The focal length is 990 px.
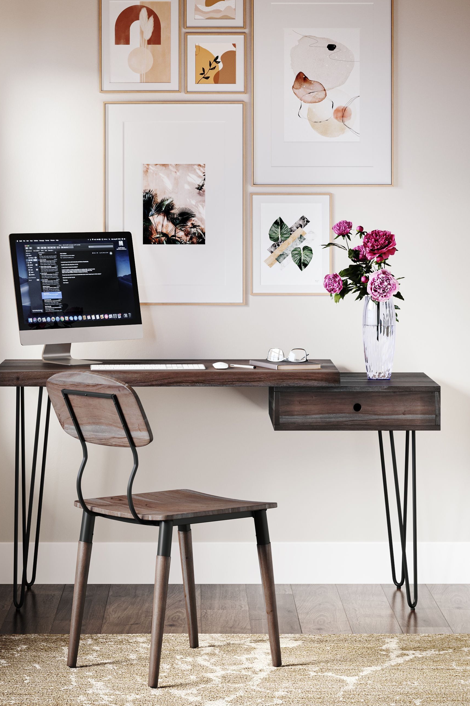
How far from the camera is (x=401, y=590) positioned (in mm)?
3849

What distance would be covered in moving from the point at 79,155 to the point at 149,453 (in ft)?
3.91

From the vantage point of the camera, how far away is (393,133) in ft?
12.6

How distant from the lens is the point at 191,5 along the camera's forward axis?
12.4ft

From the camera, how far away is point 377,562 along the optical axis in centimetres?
392

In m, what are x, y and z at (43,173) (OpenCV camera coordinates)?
(-0.74, -0.70, 3.82)

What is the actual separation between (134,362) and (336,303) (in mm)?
800

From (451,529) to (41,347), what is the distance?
69.4 inches

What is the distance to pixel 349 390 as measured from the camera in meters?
3.44

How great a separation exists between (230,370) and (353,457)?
2.49 ft

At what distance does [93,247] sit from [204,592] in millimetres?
1365

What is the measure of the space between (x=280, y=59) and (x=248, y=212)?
0.60 metres

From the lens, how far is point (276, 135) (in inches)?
151

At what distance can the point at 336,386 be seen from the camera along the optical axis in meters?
3.44

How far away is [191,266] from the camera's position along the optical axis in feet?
12.6

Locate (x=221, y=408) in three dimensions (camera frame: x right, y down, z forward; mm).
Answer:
(-55, 217, 3902)

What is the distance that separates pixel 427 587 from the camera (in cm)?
387

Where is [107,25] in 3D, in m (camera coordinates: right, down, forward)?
(-0.49, -1.25, 3.78)
